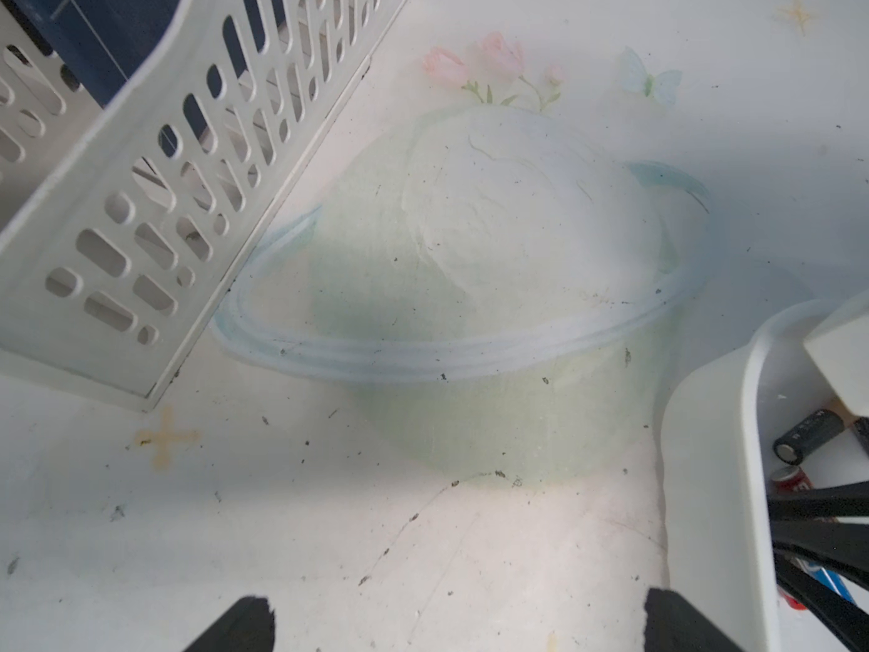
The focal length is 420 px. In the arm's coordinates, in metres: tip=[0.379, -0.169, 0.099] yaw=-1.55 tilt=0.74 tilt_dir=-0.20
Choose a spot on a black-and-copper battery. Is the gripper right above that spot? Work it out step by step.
Black-and-copper battery: at (822, 426)
Where the gripper would land: (416, 535)
Offset right in the image ~ 0.199 m
Offset up in the image ~ 0.045 m
Image right, in the arm's axes = (cos(yaw), sin(yaw)) = (cos(-1.55), sin(-1.55)) = (0.021, -1.000)
Image up, in the arm's axes = (-sin(yaw), cos(yaw)) = (1.000, 0.021)
Move = offset right * image right + offset up * image up = 0.199 * (0.021, -1.000) + 0.045 * (1.000, 0.021) = (0.049, -0.198) m
Goal = tip + move = (0.379, -0.169) + (0.049, -0.198) = (0.428, -0.367) m
Length of the move = sqrt(0.049**2 + (-0.198)**2) = 0.204 m
Lined up (within 0.02 m)? 0.204 >= 0.02, so no
